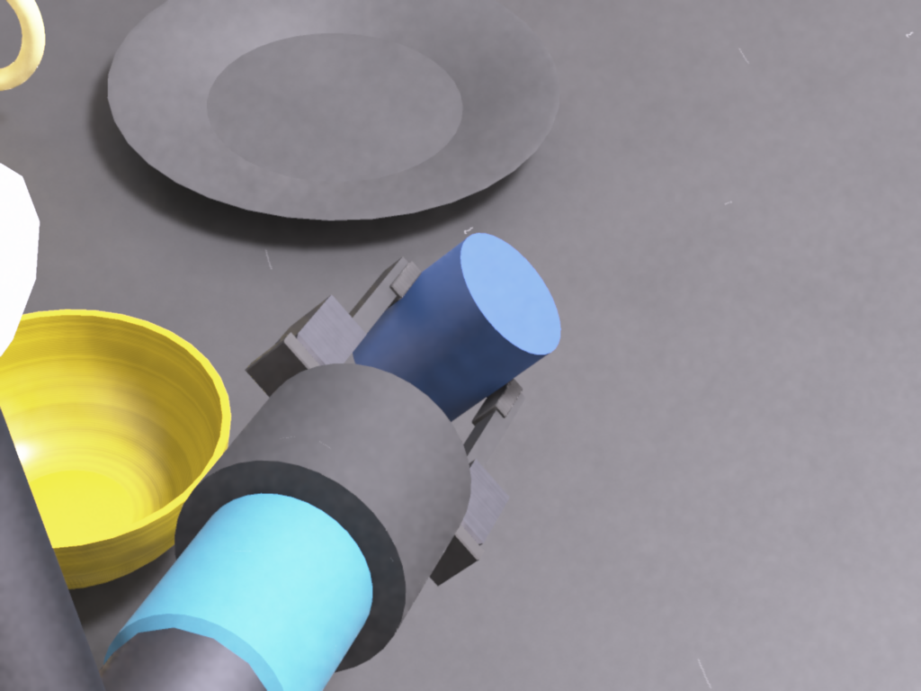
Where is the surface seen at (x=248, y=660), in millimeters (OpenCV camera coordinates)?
(-53, 79, 529)

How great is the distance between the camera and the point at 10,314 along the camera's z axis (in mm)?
447

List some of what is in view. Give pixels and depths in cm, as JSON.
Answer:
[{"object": "cylinder", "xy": [466, 326], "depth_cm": 69.8}]

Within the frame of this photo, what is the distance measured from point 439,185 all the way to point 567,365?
0.383ft

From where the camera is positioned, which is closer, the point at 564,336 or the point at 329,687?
the point at 329,687

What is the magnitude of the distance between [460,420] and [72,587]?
180 mm

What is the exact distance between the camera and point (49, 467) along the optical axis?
2.701ft

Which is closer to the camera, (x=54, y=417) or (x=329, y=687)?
(x=329, y=687)

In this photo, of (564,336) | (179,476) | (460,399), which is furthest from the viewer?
(564,336)

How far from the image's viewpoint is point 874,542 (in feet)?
2.68

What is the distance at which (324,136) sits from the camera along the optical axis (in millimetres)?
993

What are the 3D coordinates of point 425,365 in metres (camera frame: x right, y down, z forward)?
(-0.012, 0.007, 0.709)

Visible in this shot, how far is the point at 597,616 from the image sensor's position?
2.572 ft

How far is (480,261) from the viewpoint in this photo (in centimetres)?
71.1

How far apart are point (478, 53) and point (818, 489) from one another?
0.31 m

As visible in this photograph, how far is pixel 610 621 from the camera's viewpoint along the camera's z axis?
782 mm

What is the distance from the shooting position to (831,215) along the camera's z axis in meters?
0.97

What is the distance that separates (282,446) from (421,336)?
0.417 ft
